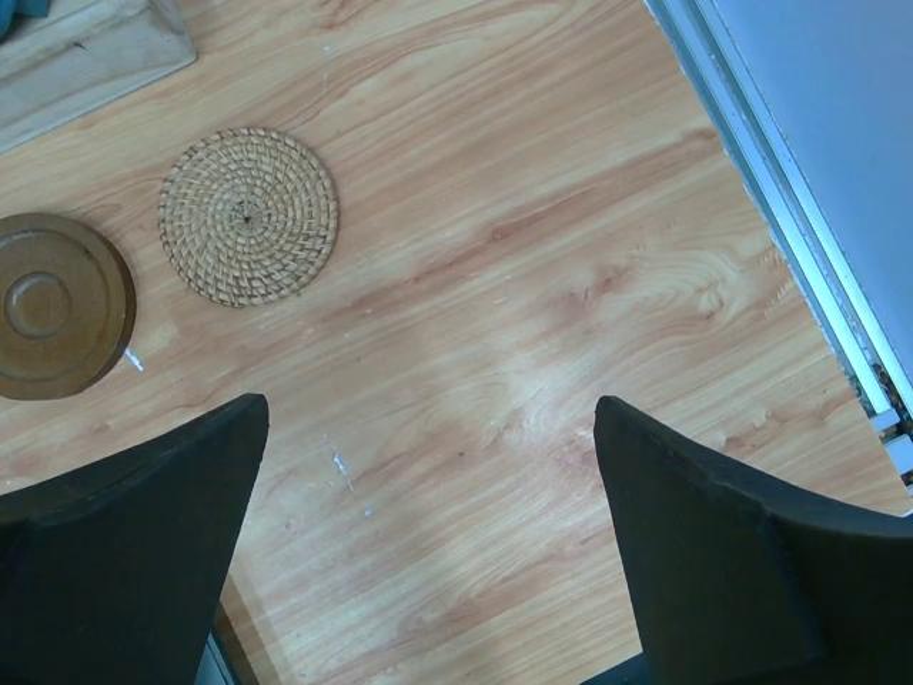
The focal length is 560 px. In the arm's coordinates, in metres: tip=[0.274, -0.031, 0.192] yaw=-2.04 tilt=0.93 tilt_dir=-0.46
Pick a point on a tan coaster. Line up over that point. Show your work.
Tan coaster: pixel (67, 296)
Where the gripper would land: (443, 392)
Gap right in the picture ~ -0.221 m
Gap up in the picture ~ 0.055 m
Picture right, in the arm's axes = (cos(yaw), sin(yaw)) = (cos(-2.04), sin(-2.04)) = (-0.452, -0.892)
Picture up, in the arm's axes = (-sin(yaw), cos(yaw)) = (0.892, -0.452)
Move = gap right * picture right + gap up * picture up = -0.221 * (-0.452, -0.892) + 0.055 * (0.892, -0.452) = (0.149, 0.172) m
Goal = tip + move = (0.274, -0.031) + (0.149, 0.172) = (0.423, 0.141) m
Length of the move = sqrt(0.149**2 + 0.172**2) = 0.228 m
Lined up before the move (within 0.02 m)? 0.228 >= 0.02, so no
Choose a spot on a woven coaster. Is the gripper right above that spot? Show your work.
Woven coaster: pixel (248, 207)
Where the gripper would land: (443, 392)
Gap right in the picture ~ -0.115 m
Gap up in the picture ~ 0.108 m
Picture right, in the arm's axes = (cos(yaw), sin(yaw)) = (cos(-2.04), sin(-2.04)) = (-0.452, -0.892)
Picture up, in the arm's axes = (-sin(yaw), cos(yaw)) = (0.892, -0.452)
Move = gap right * picture right + gap up * picture up = -0.115 * (-0.452, -0.892) + 0.108 * (0.892, -0.452) = (0.148, 0.054) m
Goal = tip + move = (0.274, -0.031) + (0.148, 0.054) = (0.422, 0.023) m
Length of the move = sqrt(0.148**2 + 0.054**2) = 0.158 m
Lined up (within 0.02 m)? 0.158 >= 0.02, so no
